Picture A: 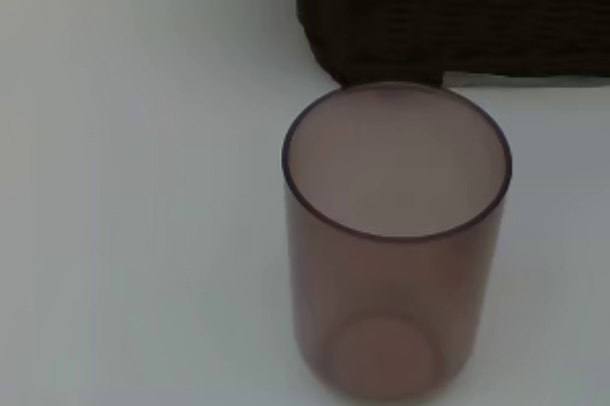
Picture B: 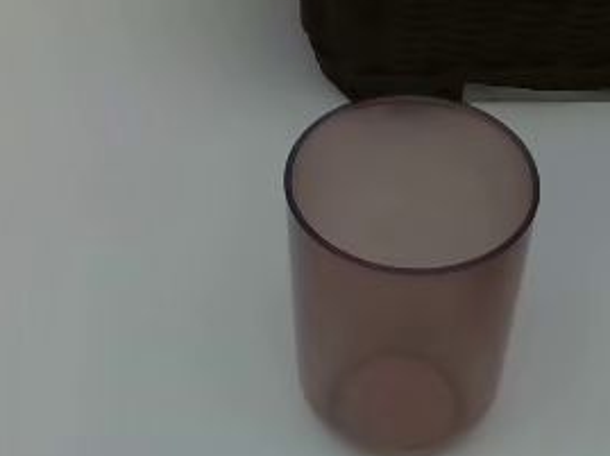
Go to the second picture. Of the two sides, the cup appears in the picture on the right.
